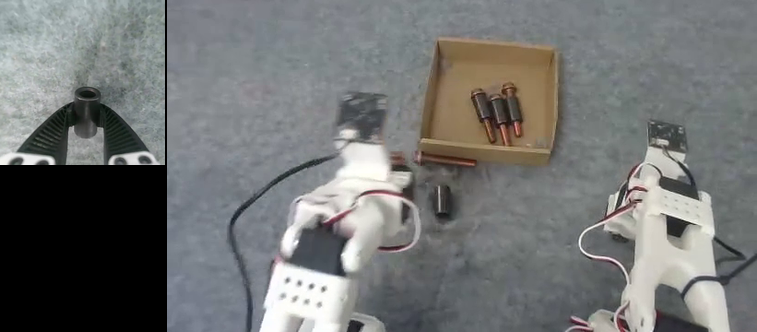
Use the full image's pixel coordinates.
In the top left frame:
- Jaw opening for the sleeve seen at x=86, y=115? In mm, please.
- 19 mm
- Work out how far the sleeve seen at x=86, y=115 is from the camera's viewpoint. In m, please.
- 0.109 m
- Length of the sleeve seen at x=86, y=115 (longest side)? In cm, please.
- 3.9 cm
